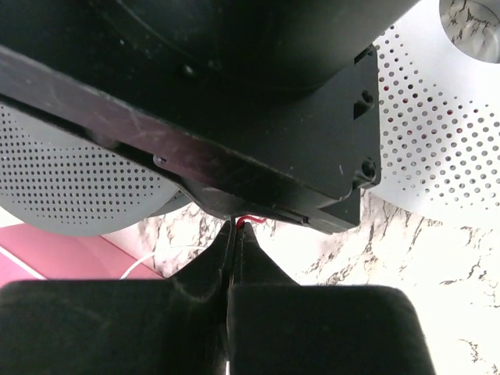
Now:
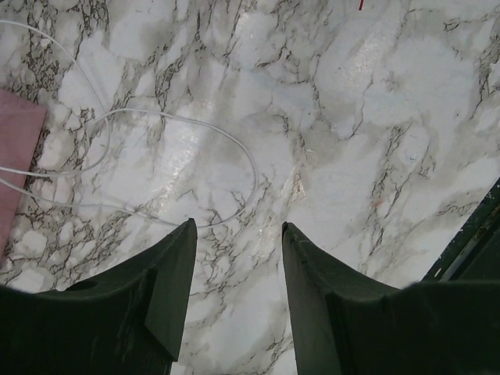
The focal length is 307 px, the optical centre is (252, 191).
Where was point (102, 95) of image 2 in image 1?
hidden
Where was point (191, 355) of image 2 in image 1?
out of view
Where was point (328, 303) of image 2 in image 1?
on the gripper
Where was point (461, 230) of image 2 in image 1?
out of view
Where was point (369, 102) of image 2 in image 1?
out of view
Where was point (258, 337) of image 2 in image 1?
out of view
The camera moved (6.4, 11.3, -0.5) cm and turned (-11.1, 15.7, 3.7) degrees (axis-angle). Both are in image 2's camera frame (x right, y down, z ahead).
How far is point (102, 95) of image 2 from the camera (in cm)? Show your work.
In image 1: hidden, so can't triangulate
Depth by eye ≈ 24.6 cm
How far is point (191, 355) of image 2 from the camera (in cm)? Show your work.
In image 1: out of view, so can't triangulate
Depth by eye ≈ 32.8 cm
